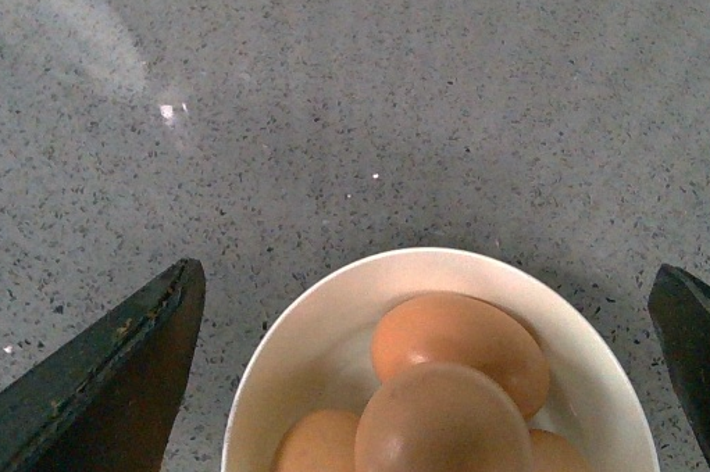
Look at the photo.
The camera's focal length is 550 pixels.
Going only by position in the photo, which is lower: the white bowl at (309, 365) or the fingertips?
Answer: The white bowl at (309, 365).
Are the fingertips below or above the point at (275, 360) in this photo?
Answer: Above.
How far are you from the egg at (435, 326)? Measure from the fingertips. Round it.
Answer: 8 cm.
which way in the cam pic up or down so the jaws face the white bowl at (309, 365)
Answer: Down.
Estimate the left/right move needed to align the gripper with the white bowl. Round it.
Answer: Left: 3 cm.
